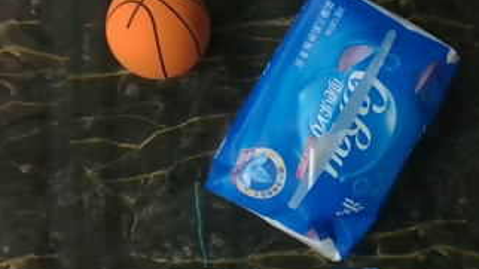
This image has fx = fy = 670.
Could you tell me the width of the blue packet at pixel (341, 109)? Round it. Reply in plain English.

Looks like 9 cm.

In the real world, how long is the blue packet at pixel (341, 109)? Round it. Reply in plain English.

Looks like 13 cm.

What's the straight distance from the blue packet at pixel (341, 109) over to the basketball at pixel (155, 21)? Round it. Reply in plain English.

Roughly 11 cm.

